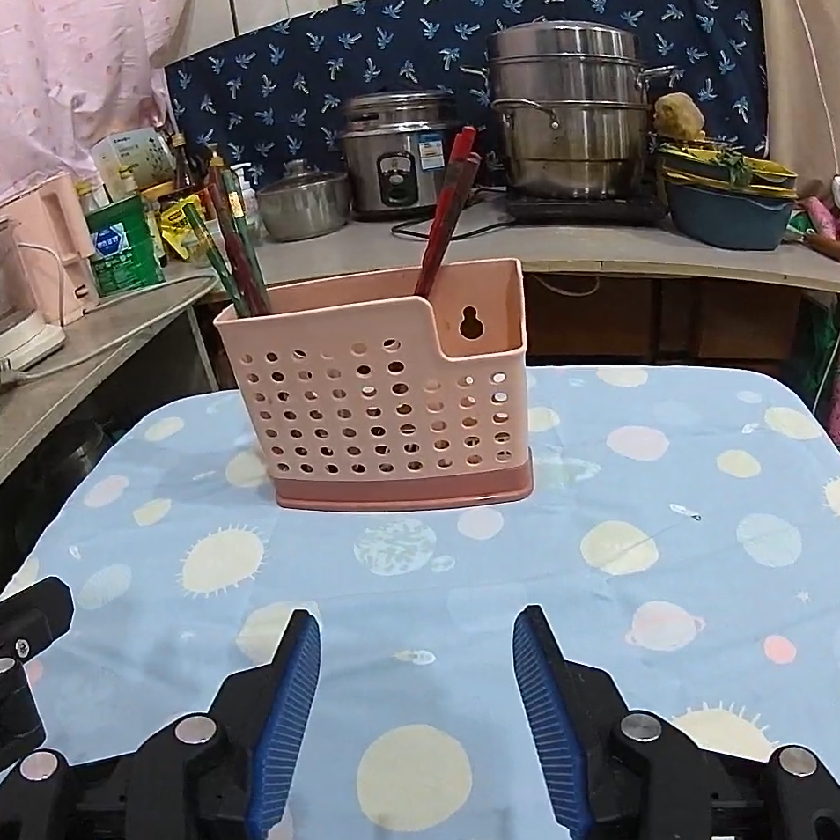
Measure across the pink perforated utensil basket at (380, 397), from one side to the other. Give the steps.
Actual size ≈ 16.1 cm
Opposite edges: (366, 272), (389, 510)
Apparent size = sqrt((389 - 366)^2 + (510 - 272)^2) = 239 px
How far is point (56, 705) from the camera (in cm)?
27.1
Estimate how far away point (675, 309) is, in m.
0.800
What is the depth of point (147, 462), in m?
0.477
